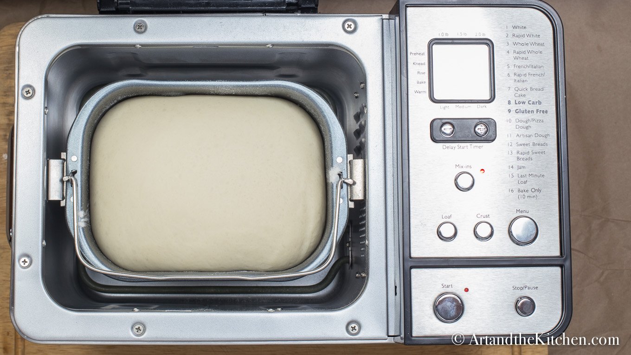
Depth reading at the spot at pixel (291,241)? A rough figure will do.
Depth: 46 centimeters.
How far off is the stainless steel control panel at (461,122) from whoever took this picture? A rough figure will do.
Depth: 45 centimeters.
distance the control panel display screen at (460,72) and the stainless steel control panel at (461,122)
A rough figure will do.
That's roughly 4 centimeters.
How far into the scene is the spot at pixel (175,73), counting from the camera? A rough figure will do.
Roughly 51 centimeters from the viewpoint.
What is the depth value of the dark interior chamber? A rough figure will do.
The depth is 50 centimeters.
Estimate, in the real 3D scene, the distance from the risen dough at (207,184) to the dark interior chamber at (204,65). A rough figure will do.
It comes to 10 centimeters.
